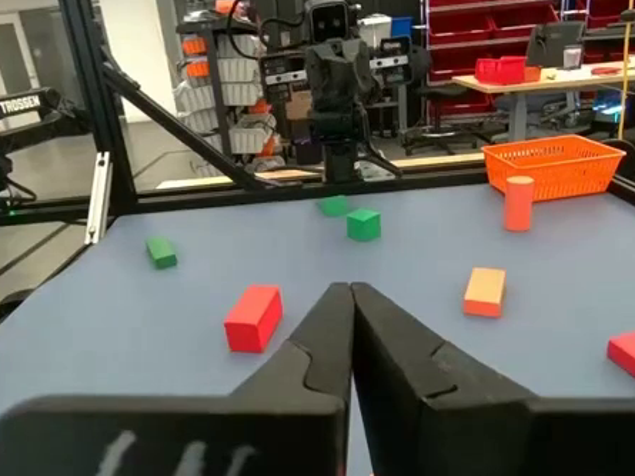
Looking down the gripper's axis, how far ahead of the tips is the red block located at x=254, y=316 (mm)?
231

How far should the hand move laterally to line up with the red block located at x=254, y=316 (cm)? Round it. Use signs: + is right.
-5

